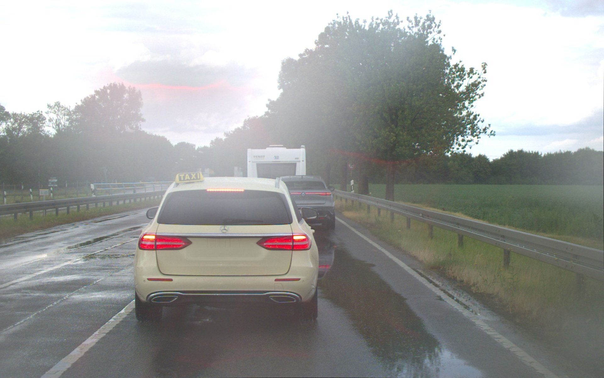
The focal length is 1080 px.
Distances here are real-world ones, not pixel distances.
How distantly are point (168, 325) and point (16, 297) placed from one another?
398 cm

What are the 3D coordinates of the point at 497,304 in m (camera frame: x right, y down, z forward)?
(2.30, 1.37, 12.50)

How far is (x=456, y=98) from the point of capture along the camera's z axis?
62163 millimetres

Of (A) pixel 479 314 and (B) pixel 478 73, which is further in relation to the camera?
(B) pixel 478 73

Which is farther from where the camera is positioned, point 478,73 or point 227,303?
point 478,73

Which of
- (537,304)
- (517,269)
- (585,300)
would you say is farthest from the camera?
(517,269)

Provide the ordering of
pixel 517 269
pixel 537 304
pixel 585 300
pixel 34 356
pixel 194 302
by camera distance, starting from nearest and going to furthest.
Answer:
pixel 34 356, pixel 194 302, pixel 585 300, pixel 537 304, pixel 517 269

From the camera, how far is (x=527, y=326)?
1068 cm

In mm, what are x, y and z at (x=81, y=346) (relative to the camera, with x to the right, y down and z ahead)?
(-1929, 1420, 9544)

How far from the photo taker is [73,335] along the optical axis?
10195 millimetres

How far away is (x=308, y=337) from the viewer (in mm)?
9911

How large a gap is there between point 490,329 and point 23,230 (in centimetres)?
2154

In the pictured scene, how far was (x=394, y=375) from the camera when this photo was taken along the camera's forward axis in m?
8.12

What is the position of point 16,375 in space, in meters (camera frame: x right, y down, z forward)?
(-2.18, 1.46, 8.29)

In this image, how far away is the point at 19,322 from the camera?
36.7 feet

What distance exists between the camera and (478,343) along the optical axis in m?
9.73

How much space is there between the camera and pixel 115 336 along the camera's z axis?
32.9ft

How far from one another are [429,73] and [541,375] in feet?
163

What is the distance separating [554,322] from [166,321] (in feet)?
12.4

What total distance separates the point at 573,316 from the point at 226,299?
3486 millimetres

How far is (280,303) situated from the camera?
9.89m

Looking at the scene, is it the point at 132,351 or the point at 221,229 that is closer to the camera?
the point at 132,351

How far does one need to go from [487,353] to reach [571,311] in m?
1.93
